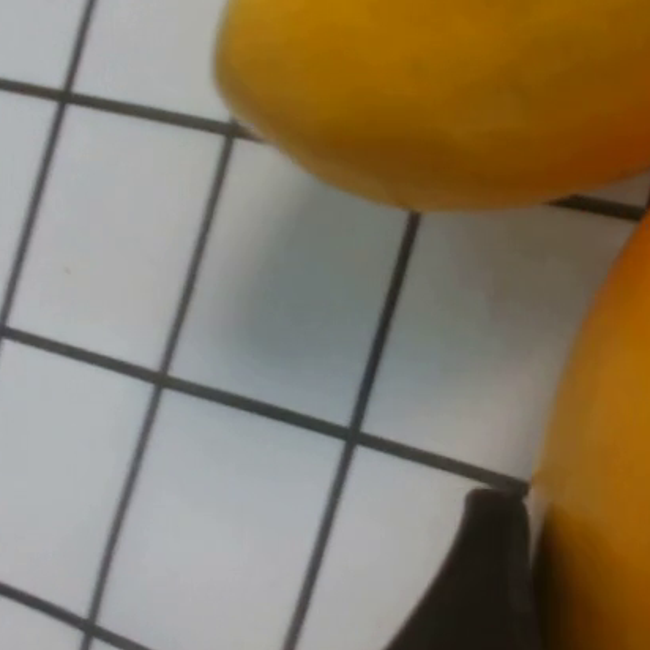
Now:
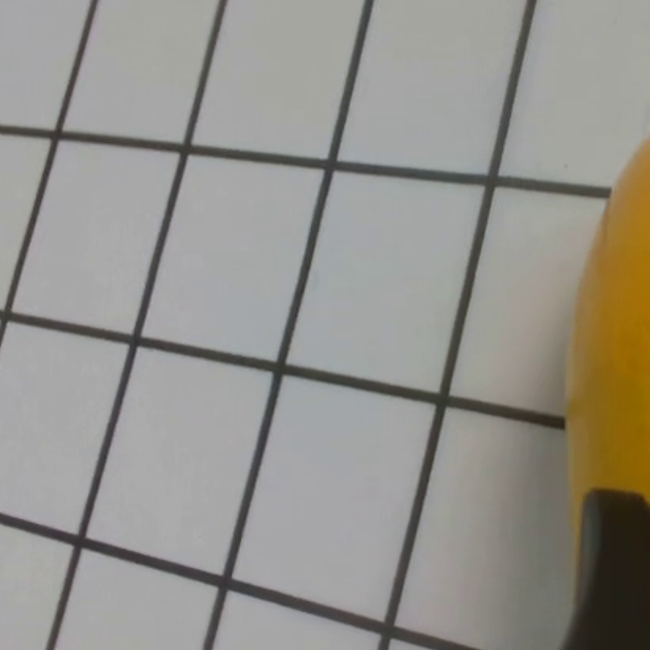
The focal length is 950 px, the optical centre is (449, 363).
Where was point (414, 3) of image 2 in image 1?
out of view
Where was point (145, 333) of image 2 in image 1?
out of view
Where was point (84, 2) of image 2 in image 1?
out of view
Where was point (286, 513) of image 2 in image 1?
[112, 8]
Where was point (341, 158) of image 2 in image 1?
out of view
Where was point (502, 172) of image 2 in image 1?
out of view
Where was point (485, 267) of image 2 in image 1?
out of view
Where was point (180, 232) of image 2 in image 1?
out of view
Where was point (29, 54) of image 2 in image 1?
out of view
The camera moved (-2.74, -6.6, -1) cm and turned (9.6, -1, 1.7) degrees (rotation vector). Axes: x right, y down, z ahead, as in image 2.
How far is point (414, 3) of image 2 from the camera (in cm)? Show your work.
Match in image 1: out of view, so can't triangulate
Depth ≈ 21.2 cm
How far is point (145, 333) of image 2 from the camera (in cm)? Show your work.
Match in image 1: out of view, so can't triangulate
Depth ≈ 22.1 cm
